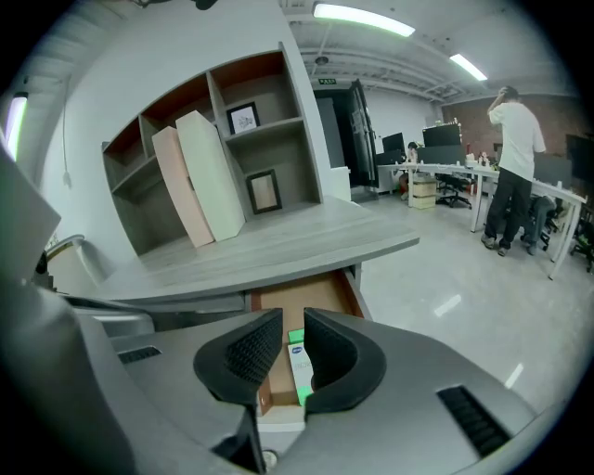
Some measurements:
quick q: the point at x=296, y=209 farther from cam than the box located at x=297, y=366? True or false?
True.
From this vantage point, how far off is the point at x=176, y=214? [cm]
Around 53.3 centimetres.
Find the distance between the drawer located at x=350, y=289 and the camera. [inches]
About 9.0 inches from the camera.
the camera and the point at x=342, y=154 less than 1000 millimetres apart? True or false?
False.
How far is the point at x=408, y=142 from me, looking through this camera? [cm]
Depth: 246.3 centimetres.
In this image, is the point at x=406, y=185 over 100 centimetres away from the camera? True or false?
True.
